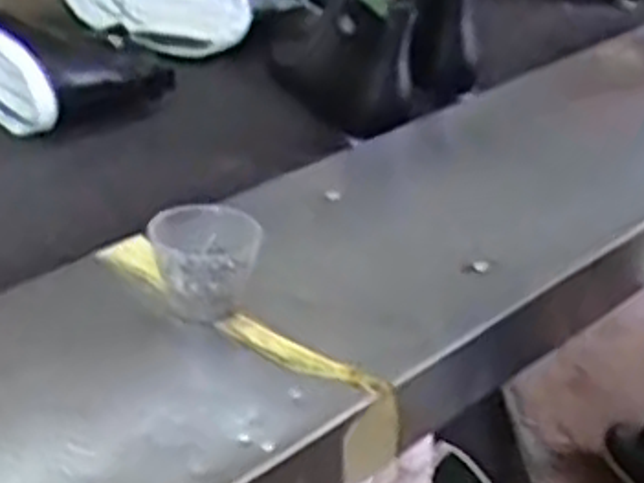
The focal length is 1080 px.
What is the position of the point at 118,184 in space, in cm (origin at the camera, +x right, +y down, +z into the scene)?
(-17.1, -4.7, 90.7)

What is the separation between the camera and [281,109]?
1.016 m

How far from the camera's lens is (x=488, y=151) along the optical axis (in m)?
1.359

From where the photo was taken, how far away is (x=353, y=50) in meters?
0.934

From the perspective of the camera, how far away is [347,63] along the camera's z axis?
950 mm

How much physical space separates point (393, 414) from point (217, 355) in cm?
10.4

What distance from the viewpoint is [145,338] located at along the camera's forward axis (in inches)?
24.32

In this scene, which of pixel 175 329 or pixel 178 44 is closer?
pixel 175 329

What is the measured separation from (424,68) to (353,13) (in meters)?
0.218

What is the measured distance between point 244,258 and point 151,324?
67 millimetres

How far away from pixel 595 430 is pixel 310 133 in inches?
33.99

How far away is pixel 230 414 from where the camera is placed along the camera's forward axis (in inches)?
21.88

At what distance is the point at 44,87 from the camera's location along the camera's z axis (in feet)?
2.943

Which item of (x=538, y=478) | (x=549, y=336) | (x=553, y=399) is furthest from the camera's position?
(x=553, y=399)

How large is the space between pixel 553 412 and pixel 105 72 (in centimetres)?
95.4

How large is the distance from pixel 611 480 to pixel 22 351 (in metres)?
1.043

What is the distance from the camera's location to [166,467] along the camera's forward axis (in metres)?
0.521

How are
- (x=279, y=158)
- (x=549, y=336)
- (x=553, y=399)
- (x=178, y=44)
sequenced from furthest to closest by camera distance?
(x=553, y=399) > (x=178, y=44) > (x=279, y=158) > (x=549, y=336)

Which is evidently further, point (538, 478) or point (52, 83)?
point (538, 478)

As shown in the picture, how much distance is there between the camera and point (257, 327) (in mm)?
621

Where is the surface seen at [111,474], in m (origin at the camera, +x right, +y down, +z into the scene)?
(-0.102, 0.113, 0.515)

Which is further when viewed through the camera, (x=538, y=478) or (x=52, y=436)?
(x=538, y=478)

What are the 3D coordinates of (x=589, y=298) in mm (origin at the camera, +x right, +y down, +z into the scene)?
(202, 43, 817)
